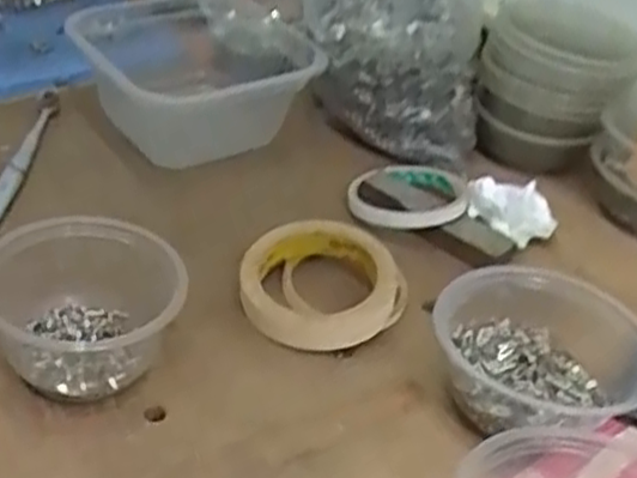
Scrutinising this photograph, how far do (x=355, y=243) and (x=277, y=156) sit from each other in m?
0.19

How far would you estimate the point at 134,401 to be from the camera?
47.9 centimetres

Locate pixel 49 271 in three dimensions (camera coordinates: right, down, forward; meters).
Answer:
(-0.172, 0.021, 0.531)

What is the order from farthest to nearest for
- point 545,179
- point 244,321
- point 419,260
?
point 545,179 → point 419,260 → point 244,321

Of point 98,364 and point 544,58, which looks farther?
point 544,58

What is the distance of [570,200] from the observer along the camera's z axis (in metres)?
0.71

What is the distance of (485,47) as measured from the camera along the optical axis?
72.9cm

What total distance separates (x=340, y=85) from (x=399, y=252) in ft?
0.55

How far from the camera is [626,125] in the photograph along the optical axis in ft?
2.25

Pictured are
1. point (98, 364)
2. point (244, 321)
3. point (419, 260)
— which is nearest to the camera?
point (98, 364)

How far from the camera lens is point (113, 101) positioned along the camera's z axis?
675 millimetres

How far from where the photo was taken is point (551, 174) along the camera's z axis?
28.66 inches

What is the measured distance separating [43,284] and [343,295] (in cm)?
20.4

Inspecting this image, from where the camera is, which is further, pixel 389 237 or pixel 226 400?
pixel 389 237

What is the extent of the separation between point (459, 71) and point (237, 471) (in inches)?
15.33

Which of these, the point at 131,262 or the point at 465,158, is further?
the point at 465,158

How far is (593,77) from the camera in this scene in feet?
2.27

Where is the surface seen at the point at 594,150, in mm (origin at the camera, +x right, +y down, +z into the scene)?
(211, -68, 699)

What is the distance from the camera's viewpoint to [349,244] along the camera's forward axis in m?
0.58

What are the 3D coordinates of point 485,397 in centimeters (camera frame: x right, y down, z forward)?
(9.1, 8.8, 48.9)

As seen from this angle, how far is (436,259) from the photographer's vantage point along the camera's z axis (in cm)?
63.1

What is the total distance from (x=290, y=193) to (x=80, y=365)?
324 mm

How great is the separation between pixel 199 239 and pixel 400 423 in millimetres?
310
